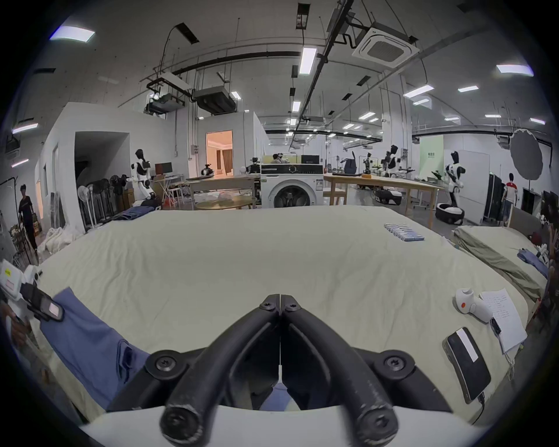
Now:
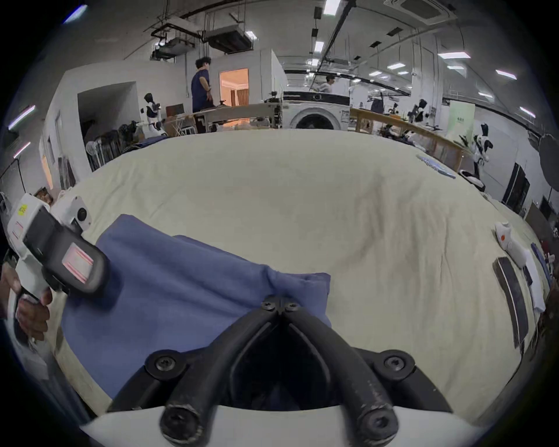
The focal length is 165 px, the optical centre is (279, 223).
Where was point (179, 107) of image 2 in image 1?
[168, 165]
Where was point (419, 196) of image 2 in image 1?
[373, 293]
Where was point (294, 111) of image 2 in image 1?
[272, 184]
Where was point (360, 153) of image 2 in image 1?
[326, 244]
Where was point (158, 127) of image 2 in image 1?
[147, 185]
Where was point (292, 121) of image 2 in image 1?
[271, 193]
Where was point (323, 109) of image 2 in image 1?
[298, 180]
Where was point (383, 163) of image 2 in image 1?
[346, 255]
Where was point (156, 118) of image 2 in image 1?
[145, 176]
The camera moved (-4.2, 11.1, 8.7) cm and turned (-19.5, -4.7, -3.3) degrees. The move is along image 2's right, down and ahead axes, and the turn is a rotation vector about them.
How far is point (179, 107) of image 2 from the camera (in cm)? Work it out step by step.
Same point in image 1: (168, 165)
Lens distortion: too large to triangulate
Depth by eye ≈ 376.8 cm
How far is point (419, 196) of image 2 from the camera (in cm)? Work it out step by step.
Same point in image 1: (373, 293)
Lens distortion: too large to triangulate
Depth by eye ≈ 24.5 cm
